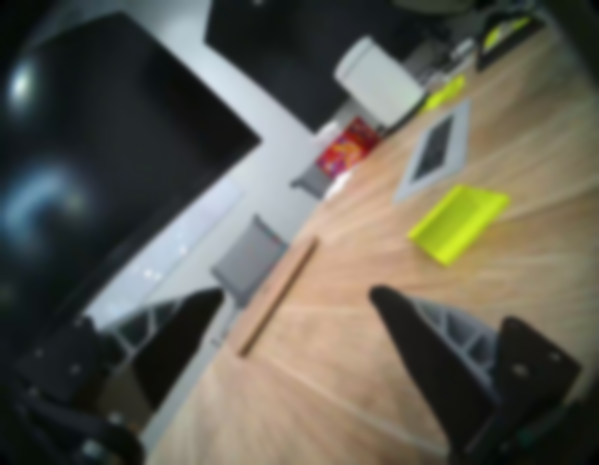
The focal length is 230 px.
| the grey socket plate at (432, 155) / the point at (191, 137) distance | 359 millimetres |
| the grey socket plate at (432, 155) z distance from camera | 345 millimetres |
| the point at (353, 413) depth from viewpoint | 148 millimetres |
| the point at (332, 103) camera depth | 1178 millimetres |
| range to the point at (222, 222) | 2411 millimetres |
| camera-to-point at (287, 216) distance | 2720 millimetres |
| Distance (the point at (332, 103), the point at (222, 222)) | 1694 millimetres |
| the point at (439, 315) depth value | 75 millimetres |
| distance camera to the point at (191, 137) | 278 millimetres |
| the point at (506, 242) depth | 140 millimetres |
